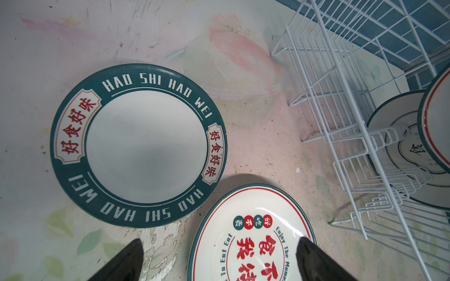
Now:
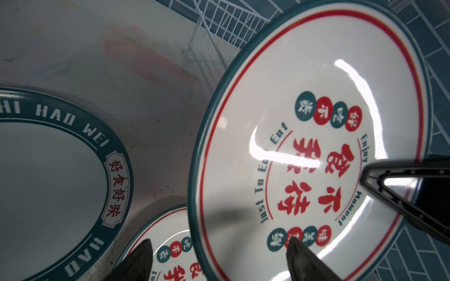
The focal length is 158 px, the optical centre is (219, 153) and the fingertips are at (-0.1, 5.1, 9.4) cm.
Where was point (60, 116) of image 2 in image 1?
[182, 89]
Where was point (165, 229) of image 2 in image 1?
[242, 202]
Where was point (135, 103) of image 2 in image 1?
[228, 85]
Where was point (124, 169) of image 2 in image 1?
[221, 139]
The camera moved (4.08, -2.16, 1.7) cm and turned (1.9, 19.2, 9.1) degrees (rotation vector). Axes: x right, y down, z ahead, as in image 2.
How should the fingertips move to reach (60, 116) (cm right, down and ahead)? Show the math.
In image 1: (182, 89)
Lens distortion: small
With the camera's turn undone = (182, 89) rotated by (-1.9, -19.2, -9.1) degrees = (108, 97)
Parallax in x = 108 - 60 = 48 px
Pixels from centre = 108 - 219 = -111 px
Depth = (focal length · move right - pixels from centre · move ahead) / parallax = (158 · 4.08 - (-111) · 1.7) / 48 = (644.64 - (-188.7)) / 48 = 833.34 / 48 = 17.4 cm
Right of the camera ≈ -17.5 cm
Down from the camera ≈ -3.9 cm
From the fingertips = (right, down, depth) - fingertips = (-17.5, -3.9, 17.4) - (-0.1, 5.1, 9.4) = (-17.4, -9.0, 8.0) cm
Between the fingers? no
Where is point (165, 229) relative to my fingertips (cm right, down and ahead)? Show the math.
In image 1: (242, 202)
Lens distortion: small
With the camera's turn undone = (242, 202) rotated by (-1.9, -19.2, -9.1) degrees = (197, 208)
Parallax in x = 197 - 165 = 32 px
Pixels from centre = 197 - 219 = -22 px
Depth = (focal length · move right - pixels from centre · move ahead) / parallax = (158 · 4.08 - (-22) · 1.7) / 32 = (644.64 - (-37.4)) / 32 = 682.04 / 32 = 21.3 cm
Right of the camera ≈ -7.2 cm
Down from the camera ≈ 9.6 cm
From the fingertips = (right, down, depth) - fingertips = (-7.2, 9.6, 21.3) - (-0.1, 5.1, 9.4) = (-7.1, 4.5, 11.9) cm
Between the fingers? no
